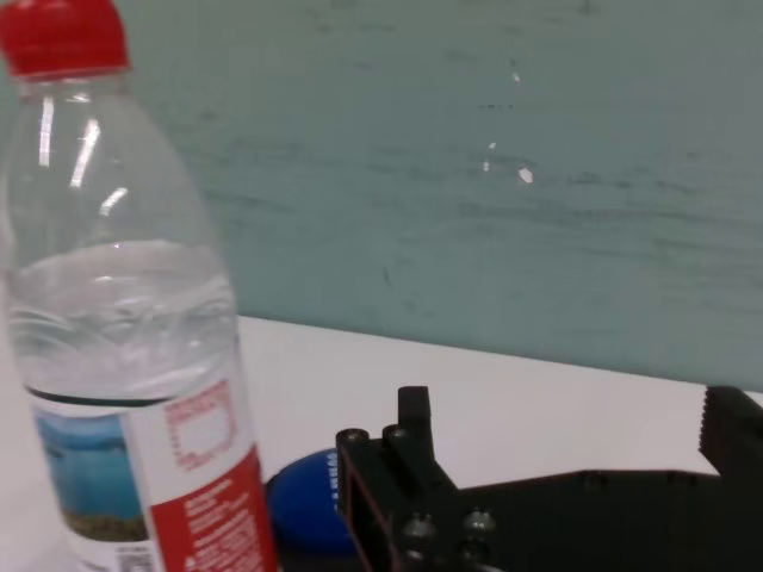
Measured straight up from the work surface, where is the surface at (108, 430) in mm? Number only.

120

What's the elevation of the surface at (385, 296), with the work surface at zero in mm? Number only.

30

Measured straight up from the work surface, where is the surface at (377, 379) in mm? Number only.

0

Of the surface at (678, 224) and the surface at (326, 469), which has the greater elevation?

surface at (678, 224)

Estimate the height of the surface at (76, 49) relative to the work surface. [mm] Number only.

216

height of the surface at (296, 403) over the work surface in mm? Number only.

0

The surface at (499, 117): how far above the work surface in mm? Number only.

158

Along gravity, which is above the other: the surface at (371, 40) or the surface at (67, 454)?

surface at (371, 40)

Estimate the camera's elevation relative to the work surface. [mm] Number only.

217

